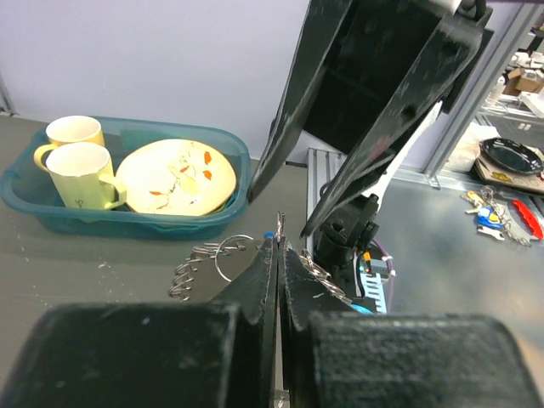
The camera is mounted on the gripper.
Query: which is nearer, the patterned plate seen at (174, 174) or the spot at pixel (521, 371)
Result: spot at pixel (521, 371)
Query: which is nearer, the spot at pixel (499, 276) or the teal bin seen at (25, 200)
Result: teal bin seen at (25, 200)
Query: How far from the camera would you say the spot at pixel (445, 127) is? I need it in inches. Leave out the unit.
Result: 28.7
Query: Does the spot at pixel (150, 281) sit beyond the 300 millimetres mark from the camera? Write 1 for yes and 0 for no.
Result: 1
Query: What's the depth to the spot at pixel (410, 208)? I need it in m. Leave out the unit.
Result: 0.701
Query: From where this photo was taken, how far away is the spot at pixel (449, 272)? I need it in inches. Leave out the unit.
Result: 23.3
